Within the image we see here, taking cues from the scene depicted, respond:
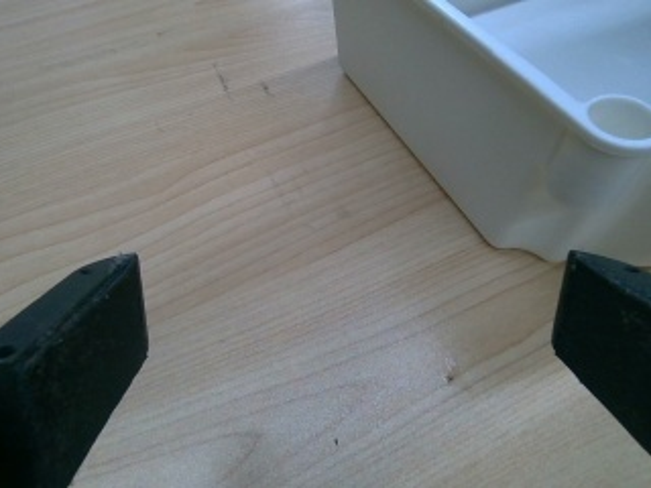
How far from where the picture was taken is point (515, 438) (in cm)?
14.3

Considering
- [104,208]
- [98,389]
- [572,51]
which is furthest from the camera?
[572,51]

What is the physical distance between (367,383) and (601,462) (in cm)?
7.4

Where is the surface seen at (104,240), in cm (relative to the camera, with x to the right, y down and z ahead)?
(-9.9, -0.1, 19.1)

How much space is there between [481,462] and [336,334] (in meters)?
0.061

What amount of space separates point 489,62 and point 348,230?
86mm

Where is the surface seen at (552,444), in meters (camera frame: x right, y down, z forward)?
(0.071, 0.063, 0.142)

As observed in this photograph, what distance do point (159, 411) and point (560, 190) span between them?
14.5cm

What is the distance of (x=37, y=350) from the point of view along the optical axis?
0.059m

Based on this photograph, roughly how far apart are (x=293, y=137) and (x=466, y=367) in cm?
13.6

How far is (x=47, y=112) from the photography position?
9.62 inches

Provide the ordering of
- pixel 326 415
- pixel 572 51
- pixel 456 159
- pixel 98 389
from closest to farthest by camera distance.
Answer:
pixel 98 389
pixel 326 415
pixel 456 159
pixel 572 51

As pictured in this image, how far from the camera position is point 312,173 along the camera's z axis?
0.211 m

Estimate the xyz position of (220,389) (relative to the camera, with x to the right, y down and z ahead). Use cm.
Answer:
(-3.7, 5.1, 15.4)

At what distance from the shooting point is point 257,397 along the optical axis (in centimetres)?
15.1

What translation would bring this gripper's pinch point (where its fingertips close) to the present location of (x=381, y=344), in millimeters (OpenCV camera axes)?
(17, 29, 48)

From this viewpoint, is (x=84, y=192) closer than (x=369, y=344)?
No

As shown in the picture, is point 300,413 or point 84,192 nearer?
point 300,413

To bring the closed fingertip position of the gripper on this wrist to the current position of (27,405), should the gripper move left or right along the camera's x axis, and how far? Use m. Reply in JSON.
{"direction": "left", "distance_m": 0.043}

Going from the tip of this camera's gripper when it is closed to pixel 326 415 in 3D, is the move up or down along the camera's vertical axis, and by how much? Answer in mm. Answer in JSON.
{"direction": "down", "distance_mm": 50}

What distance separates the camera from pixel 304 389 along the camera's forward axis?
15.3 cm

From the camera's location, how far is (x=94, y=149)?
226 millimetres

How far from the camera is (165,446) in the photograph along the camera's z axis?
0.143 meters

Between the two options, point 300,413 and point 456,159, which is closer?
point 300,413

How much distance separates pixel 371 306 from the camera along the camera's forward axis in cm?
17.1

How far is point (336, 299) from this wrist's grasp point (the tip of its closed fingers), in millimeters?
60

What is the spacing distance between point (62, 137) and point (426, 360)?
218mm
